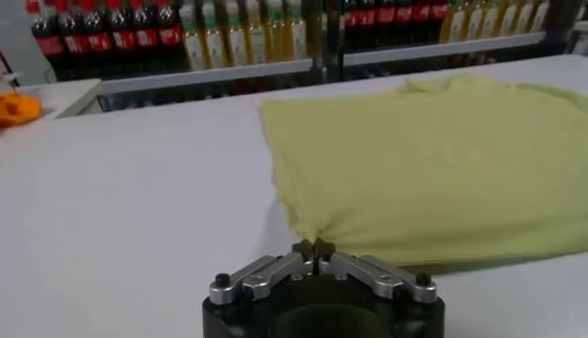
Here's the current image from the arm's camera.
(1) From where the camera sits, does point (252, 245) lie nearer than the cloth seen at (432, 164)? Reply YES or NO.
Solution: YES
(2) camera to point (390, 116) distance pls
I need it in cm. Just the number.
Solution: 46.6
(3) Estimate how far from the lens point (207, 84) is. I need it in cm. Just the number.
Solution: 117.8
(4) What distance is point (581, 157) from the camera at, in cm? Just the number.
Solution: 33.7
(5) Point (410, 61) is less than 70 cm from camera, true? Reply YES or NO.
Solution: NO
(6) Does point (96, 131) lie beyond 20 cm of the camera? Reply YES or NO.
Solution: YES
